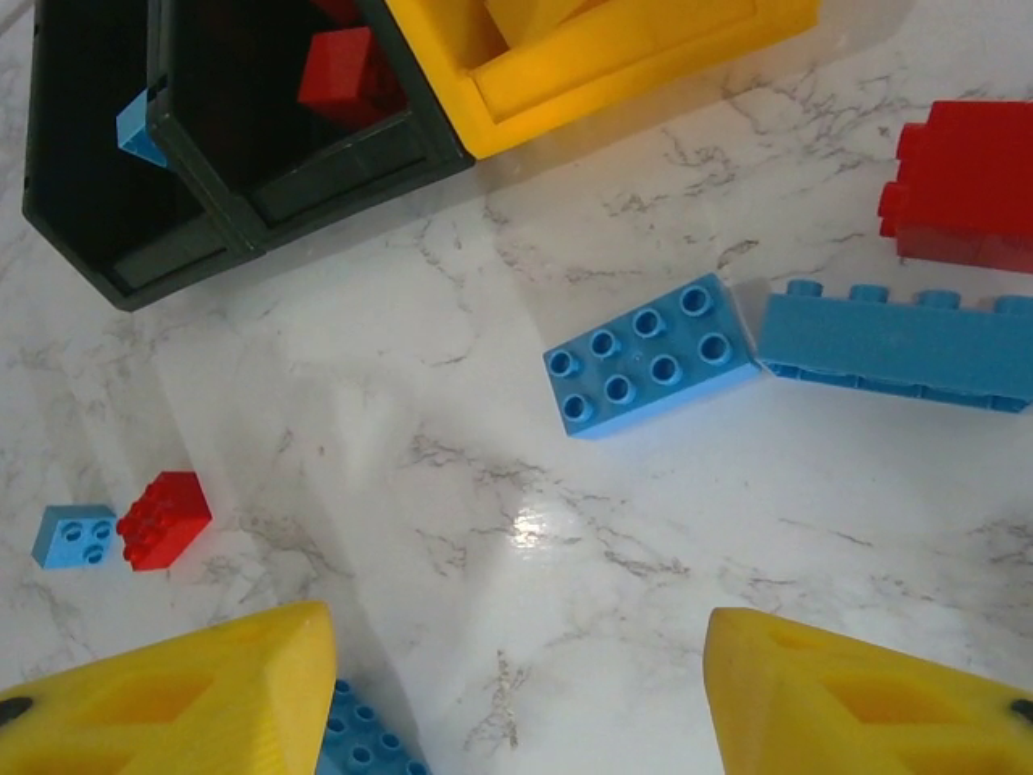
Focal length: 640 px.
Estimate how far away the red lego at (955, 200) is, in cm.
16.2
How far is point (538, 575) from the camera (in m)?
0.234
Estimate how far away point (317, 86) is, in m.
0.280
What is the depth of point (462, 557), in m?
0.252
